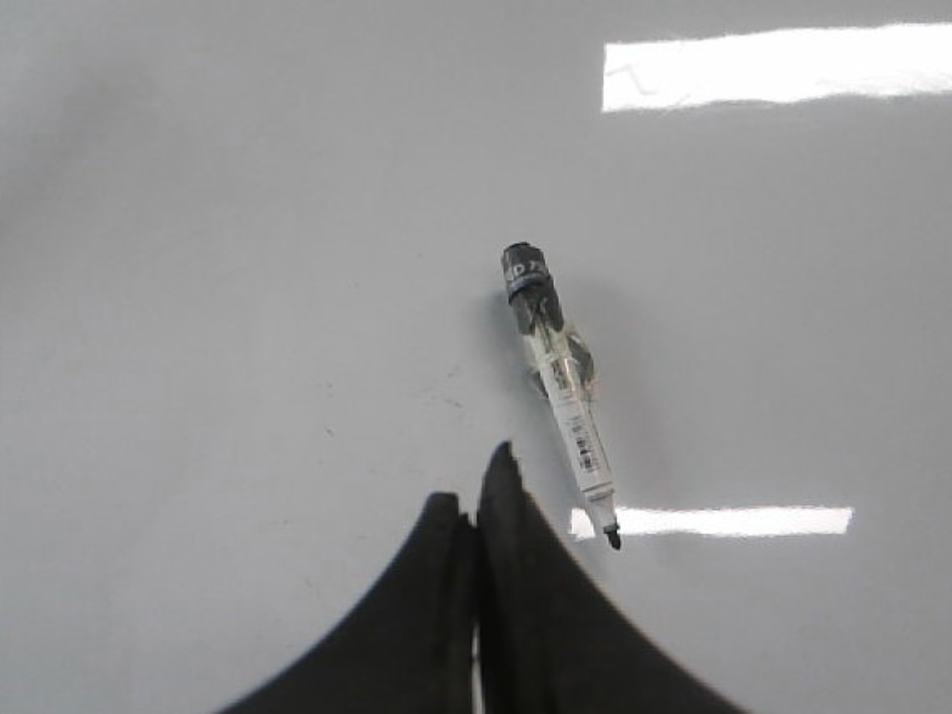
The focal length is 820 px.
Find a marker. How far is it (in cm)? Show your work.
Position in the image: (557, 354)
Edge pixels: (515, 244), (613, 496)
Size in pixels = √((613 - 515)² + (496 - 244)²) = 270 px
Actual size ≈ 11.7 cm
Distance = focal length · actual size / size in pixels = 820 · 11.7 / 270 = 35.5 cm
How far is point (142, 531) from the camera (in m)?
0.363
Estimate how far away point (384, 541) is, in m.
0.359
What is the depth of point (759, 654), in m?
0.342
